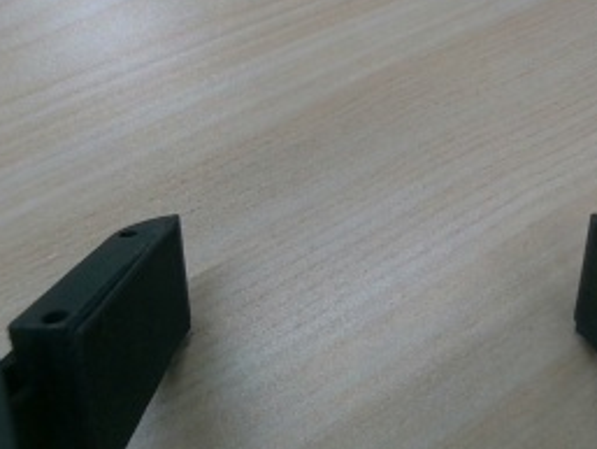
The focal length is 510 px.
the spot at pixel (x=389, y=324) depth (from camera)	10.6 cm.
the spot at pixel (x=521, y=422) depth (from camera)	9.6 cm.
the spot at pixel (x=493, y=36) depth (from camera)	14.2 cm.
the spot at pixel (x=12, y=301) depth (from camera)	11.4 cm.
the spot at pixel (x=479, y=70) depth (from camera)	13.6 cm.
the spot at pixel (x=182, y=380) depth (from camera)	10.4 cm.
